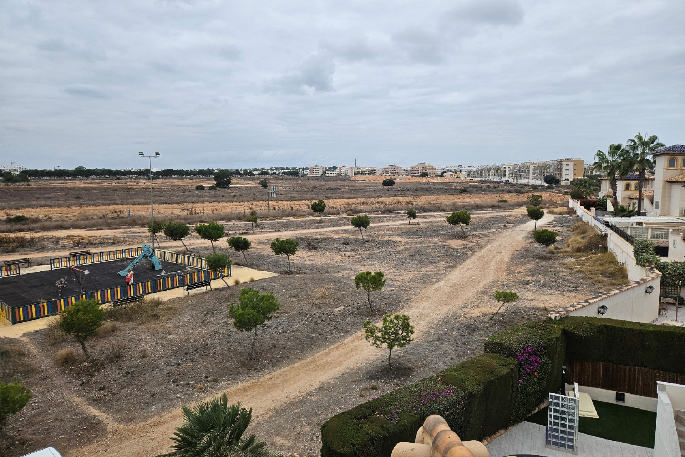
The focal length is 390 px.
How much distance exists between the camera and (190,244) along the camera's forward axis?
37.8 metres

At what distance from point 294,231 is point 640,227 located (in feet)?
103

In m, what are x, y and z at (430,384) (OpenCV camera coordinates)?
(1.97, 3.48, 8.73)

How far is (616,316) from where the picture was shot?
15.2 m

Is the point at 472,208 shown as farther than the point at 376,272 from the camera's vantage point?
Yes

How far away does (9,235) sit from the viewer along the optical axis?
39719 millimetres

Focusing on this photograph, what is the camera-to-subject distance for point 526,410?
10523 millimetres

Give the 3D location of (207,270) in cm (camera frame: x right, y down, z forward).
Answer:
(-835, 260, 2430)

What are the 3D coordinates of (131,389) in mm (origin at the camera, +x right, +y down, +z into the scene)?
(-6535, 4985, 12148)

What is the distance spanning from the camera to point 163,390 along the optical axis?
39.5 ft

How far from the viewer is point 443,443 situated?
15.6 ft

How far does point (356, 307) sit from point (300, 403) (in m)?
8.81

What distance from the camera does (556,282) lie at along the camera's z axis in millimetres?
23672

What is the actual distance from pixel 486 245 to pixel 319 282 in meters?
19.4

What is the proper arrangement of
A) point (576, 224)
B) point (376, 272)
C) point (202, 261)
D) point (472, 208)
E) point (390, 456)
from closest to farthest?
point (390, 456) → point (376, 272) → point (202, 261) → point (576, 224) → point (472, 208)

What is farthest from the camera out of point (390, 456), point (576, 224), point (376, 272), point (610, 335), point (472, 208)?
point (472, 208)

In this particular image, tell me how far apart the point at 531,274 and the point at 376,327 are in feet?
56.3

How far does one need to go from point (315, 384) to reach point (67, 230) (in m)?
44.3

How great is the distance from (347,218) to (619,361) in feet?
148

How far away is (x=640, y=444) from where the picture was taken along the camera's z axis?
985 cm

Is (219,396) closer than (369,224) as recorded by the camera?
Yes

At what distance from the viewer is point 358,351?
14977mm

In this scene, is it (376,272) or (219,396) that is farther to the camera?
(376,272)
